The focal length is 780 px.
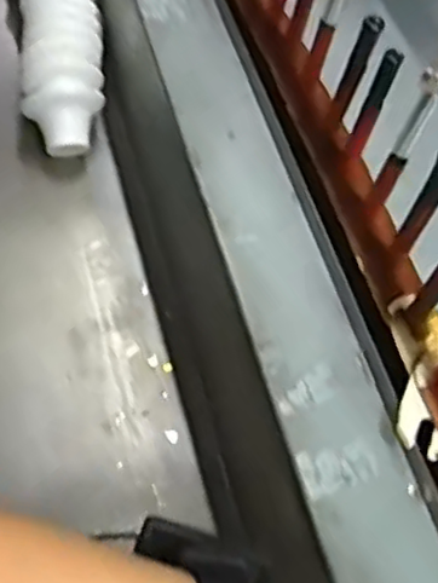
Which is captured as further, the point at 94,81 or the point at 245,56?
the point at 94,81

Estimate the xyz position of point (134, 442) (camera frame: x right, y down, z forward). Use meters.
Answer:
(-0.083, 0.147, 0.774)

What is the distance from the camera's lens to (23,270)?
2.791ft

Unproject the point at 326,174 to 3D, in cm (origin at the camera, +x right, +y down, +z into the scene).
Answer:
(9.7, -10.7, 71.9)

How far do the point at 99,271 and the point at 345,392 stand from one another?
0.335m

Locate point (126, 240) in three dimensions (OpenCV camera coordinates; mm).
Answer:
(-106, -59, 883)

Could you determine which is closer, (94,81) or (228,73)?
(228,73)

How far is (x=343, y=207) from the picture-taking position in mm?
706

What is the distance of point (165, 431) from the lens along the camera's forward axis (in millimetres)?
775

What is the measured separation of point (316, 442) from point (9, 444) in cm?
32.0

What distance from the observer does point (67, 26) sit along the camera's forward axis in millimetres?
928

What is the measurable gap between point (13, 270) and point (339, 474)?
430 millimetres

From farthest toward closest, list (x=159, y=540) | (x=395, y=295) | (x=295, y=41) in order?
(x=295, y=41), (x=395, y=295), (x=159, y=540)

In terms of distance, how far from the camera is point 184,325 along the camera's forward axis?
0.814 metres

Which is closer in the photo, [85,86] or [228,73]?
[228,73]

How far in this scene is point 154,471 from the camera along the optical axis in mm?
759

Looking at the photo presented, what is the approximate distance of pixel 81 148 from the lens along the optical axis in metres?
0.912

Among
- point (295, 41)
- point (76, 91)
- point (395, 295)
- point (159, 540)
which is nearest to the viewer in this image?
point (159, 540)

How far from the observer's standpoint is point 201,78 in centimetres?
79.5

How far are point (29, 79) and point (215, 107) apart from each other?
0.246 m

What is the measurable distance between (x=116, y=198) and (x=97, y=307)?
0.143m

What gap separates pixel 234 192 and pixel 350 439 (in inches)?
9.65

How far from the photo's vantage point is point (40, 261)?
860 mm
